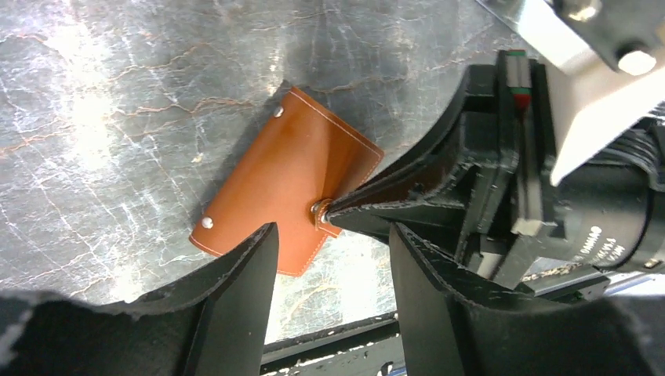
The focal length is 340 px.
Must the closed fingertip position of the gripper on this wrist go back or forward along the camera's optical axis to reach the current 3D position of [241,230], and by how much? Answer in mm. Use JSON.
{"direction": "forward", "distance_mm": 51}

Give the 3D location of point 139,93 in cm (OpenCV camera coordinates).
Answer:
(-9.3, -4.5, 15.9)

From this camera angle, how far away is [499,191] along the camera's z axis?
0.392 feet

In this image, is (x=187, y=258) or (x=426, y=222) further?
(x=187, y=258)

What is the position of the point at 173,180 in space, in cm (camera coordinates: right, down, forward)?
(-8.9, -0.5, 18.3)

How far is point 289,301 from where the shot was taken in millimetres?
260

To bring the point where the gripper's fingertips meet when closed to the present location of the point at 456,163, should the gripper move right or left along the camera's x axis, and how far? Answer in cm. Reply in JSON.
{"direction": "right", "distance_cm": 4.3}

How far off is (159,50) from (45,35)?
0.041 m

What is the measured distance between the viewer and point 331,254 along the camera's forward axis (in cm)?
25.6

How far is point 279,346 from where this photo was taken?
0.916 ft

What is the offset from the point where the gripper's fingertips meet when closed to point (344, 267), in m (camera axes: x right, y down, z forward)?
(0.007, 0.043, 0.118)

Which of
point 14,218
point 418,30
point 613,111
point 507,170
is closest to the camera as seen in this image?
point 613,111

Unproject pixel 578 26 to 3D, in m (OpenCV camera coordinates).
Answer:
(0.055, -0.038, 0.078)

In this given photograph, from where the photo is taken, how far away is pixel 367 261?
0.275 m

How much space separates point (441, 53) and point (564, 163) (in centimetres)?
13.7

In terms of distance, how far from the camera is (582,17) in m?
0.076

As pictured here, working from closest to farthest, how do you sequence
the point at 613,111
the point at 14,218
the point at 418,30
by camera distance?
the point at 613,111 < the point at 14,218 < the point at 418,30

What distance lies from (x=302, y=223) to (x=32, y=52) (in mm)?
149

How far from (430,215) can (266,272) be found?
92mm

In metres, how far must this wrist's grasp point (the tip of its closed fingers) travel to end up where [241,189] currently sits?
0.071

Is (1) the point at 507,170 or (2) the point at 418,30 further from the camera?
(2) the point at 418,30

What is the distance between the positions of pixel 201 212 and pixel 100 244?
2.12 inches

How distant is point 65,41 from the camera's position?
0.140 m

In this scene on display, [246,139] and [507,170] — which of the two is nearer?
[507,170]

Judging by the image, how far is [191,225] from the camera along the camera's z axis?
0.199m

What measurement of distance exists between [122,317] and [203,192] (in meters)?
0.160

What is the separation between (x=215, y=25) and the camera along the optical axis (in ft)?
0.522
